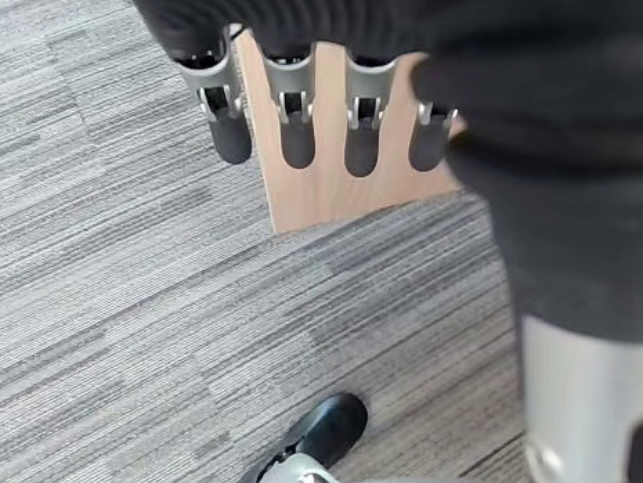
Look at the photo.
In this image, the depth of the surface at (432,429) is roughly 48.5 centimeters.
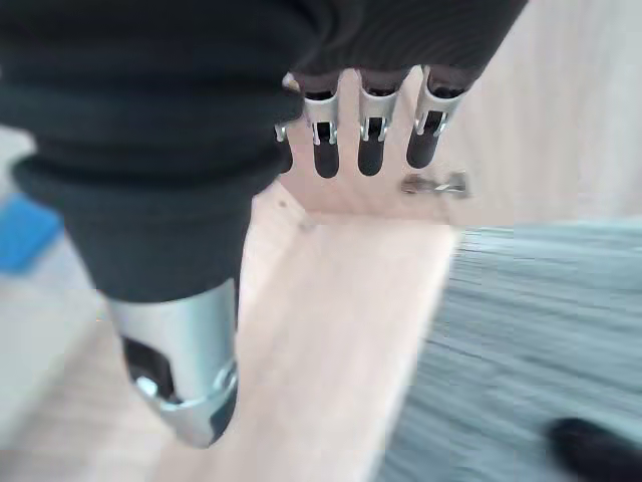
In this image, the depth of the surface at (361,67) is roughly 7.9 centimeters.
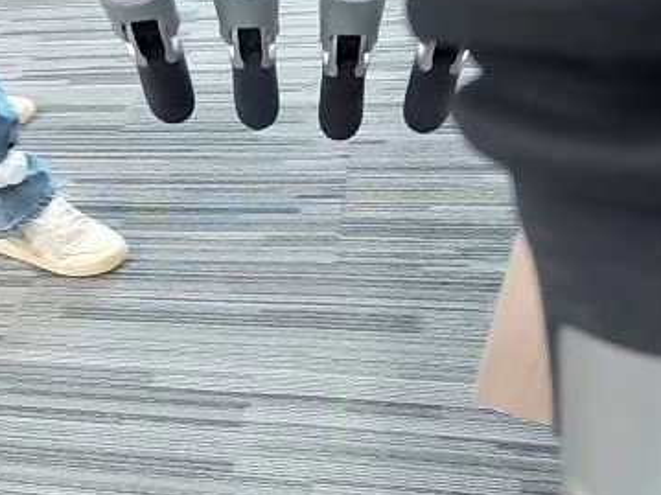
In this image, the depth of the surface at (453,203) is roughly 79.9 centimeters.
